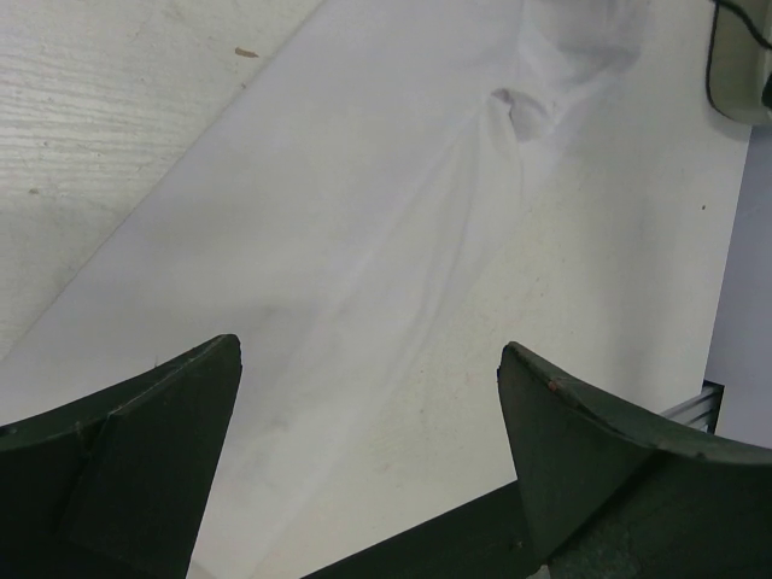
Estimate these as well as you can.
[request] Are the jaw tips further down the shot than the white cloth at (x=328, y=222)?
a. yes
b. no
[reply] a
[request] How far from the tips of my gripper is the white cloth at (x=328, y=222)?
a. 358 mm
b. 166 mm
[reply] b
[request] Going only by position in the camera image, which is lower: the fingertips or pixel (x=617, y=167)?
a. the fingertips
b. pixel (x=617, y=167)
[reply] a
